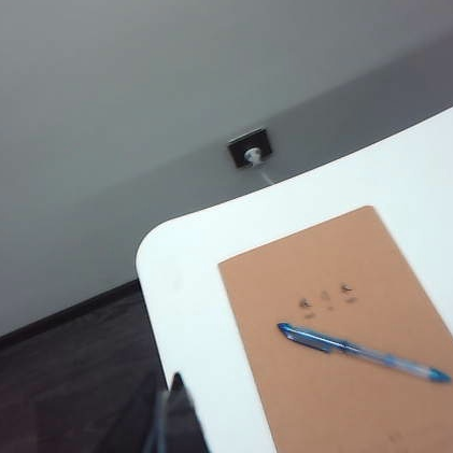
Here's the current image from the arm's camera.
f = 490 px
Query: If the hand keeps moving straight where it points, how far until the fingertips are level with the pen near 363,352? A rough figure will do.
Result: Around 26 cm to go.
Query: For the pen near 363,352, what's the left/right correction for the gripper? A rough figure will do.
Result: Close to 15 cm to the right.
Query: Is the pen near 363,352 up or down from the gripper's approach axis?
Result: Move down.
